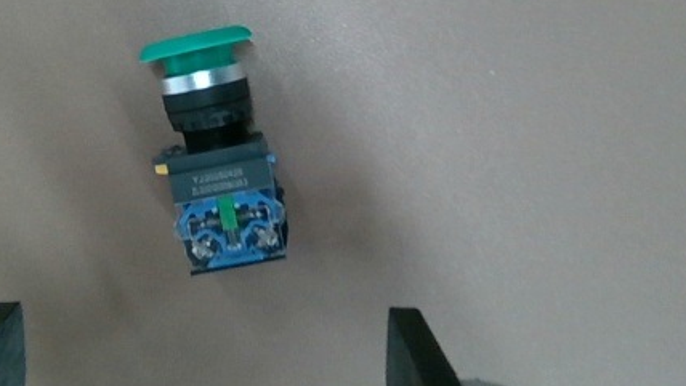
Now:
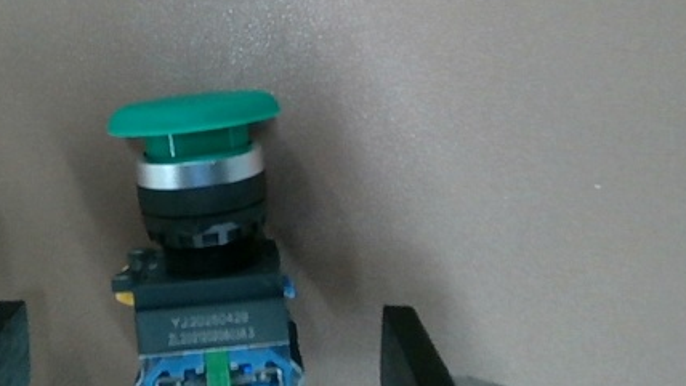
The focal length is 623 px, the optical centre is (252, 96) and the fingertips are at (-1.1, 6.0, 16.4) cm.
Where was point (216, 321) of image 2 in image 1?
[221, 176]
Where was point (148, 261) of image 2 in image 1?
[175, 150]
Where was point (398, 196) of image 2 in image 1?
[348, 92]
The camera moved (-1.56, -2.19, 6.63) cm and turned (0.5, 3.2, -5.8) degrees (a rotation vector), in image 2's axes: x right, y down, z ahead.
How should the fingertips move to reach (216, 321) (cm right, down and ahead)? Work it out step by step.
In image 1: (221, 176)
Lens distortion: small
With the camera's turn undone = (221, 176) rotated by (-0.5, -3.2, 5.8) degrees = (178, 177)
Shift in y = 177 - 321 = -144 px
Pixels from centre = 177 - 96 = 81 px
Depth = (focal length · move down - pixels from centre · move ahead) / shift = (623 · (-2.19) - 81 · 6.63) / (-144) = (-1364.37 - 537.03) / (-144) = -1901.4 / (-144) = 13.2 cm
Right of the camera = (x - centre x) · depth / focal length = (216 - 252) · 13.2 / 623 = -0.8 cm
Down from the camera = (y - centre y) · depth / focal length = (321 - 96) · 13.2 / 623 = 4.8 cm
From the fingertips = (right, down, depth) - fingertips = (-0.8, 4.8, 13.2) - (-1.1, 6.0, 16.4) = (0.3, -1.2, -3.2) cm
Would closing now pinch that exact spot? maybe
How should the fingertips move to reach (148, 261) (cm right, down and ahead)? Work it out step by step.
In image 1: (175, 150)
Lens distortion: small
With the camera's turn undone = (175, 150) rotated by (-0.5, -3.2, 5.8) degrees = (134, 146)
Shift in y = 146 - 261 = -115 px
Pixels from centre = 146 - 96 = 50 px
Depth = (focal length · move down - pixels from centre · move ahead) / shift = (623 · (-2.19) - 50 · 6.63) / (-115) = (-1364.37 - 331.5) / (-115) = -1695.87 / (-115) = 14.7 cm
Right of the camera = (x - centre x) · depth / focal length = (148 - 252) · 14.7 / 623 = -2.5 cm
Down from the camera = (y - centre y) · depth / focal length = (261 - 96) · 14.7 / 623 = 3.9 cm
From the fingertips = (right, down, depth) - fingertips = (-2.5, 3.9, 14.7) - (-1.1, 6.0, 16.4) = (-1.4, -2.1, -1.7) cm
Would closing now pinch that exact spot? no
